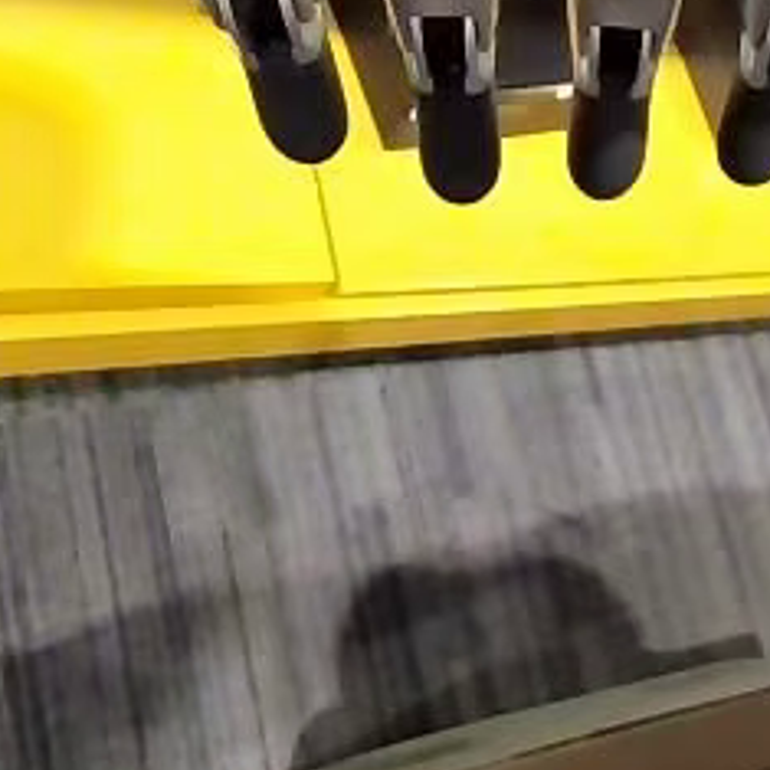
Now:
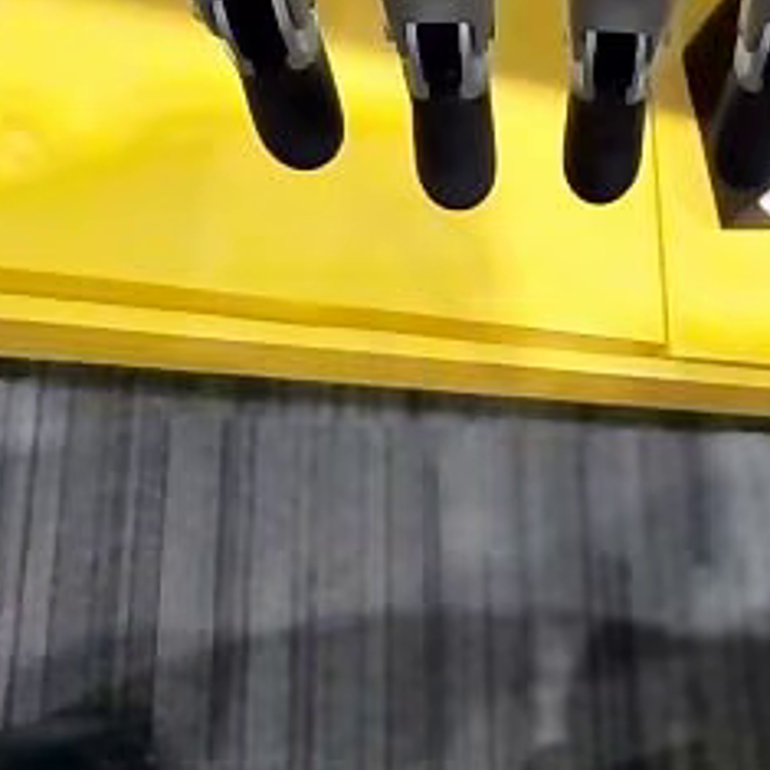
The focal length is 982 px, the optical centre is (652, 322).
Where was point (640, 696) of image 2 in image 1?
[416, 640]
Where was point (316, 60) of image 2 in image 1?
on the gripper
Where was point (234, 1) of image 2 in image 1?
on the gripper
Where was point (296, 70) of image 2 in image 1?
on the gripper
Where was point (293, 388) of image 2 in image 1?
out of view
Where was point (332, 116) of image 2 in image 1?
on the gripper
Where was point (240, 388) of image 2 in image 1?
out of view
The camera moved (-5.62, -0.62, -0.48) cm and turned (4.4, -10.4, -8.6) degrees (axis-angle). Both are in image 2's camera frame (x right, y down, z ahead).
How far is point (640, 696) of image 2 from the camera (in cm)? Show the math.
In image 1: (416, 640)
Lens distortion: small
Without the rotation = (416, 640) rotated by (-4.4, 10.4, 8.6) degrees = (544, 688)
Shift in x = 544 − 640 = -96 px
Pixels from centre = 544 − 652 = -108 px
Depth = (focal length × move right − pixels from centre × move ahead) ÷ shift = (982 × (-5.62) − (-108) × (-0.48)) ÷ (-96) = (-5518.84 − 51.84) ÷ (-96) = -5570.68 ÷ (-96) = 58.0 cm
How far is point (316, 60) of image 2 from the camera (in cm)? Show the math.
In image 1: it moves with the camera, so can't triangulate
Depth ≈ 15.8 cm
